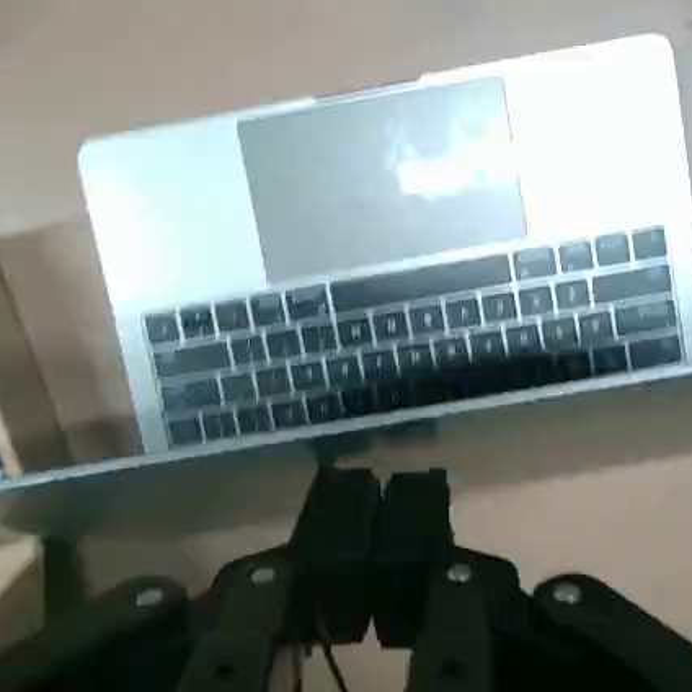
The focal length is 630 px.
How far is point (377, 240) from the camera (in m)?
0.326
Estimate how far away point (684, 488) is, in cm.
34.2
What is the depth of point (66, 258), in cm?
33.5
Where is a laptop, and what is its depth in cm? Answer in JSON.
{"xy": [428, 243], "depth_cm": 32.6}
